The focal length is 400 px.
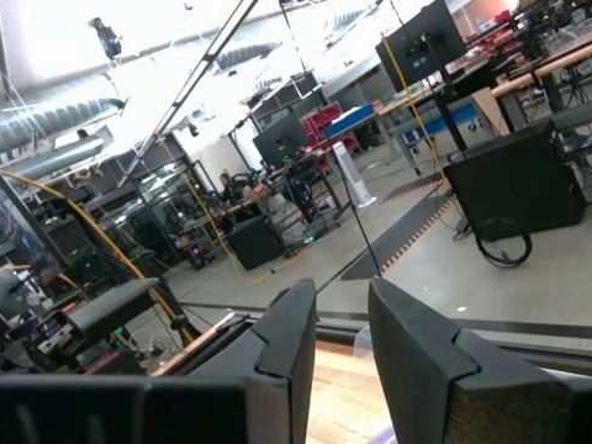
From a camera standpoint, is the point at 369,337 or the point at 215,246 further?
the point at 215,246

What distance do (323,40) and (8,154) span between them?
3796 mm

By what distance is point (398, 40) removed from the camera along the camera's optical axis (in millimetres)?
2648

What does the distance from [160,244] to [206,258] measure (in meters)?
0.62

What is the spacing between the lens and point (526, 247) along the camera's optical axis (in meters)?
2.06

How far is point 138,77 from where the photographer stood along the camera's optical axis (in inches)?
180.04

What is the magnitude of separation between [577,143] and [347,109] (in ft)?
10.78

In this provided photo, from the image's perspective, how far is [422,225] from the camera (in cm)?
326.3

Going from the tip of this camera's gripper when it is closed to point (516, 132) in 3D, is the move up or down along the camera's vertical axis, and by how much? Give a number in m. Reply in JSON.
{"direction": "up", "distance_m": 0.506}

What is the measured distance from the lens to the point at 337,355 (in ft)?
1.74

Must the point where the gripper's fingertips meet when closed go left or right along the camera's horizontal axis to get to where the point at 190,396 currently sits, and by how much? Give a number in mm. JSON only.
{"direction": "left", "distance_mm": 23}

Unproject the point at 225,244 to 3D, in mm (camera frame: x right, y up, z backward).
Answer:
(-861, -279, -4920)

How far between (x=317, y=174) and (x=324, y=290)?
6.508 feet

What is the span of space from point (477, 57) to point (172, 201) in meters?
3.91

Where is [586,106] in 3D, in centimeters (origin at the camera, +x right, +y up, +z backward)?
(149.5, 59.4, -198.7)

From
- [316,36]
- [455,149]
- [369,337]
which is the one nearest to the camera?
[369,337]

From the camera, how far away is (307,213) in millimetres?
4787

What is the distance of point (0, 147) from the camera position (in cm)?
386.2

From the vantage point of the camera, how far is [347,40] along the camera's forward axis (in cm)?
501.7

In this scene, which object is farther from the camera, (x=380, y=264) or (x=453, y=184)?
(x=380, y=264)

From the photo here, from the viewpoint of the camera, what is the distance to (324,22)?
4.97 m

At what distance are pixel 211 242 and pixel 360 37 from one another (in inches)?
129.25

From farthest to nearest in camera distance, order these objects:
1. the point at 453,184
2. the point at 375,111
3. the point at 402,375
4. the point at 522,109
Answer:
the point at 375,111 → the point at 522,109 → the point at 453,184 → the point at 402,375

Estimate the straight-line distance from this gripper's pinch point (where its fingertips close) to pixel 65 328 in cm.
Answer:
59.4

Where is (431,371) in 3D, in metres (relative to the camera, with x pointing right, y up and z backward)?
(0.023, -0.025, -0.067)

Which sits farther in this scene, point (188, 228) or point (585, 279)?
point (188, 228)

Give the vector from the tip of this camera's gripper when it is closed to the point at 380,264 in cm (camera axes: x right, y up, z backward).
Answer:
(61.6, -29.8, -284.6)
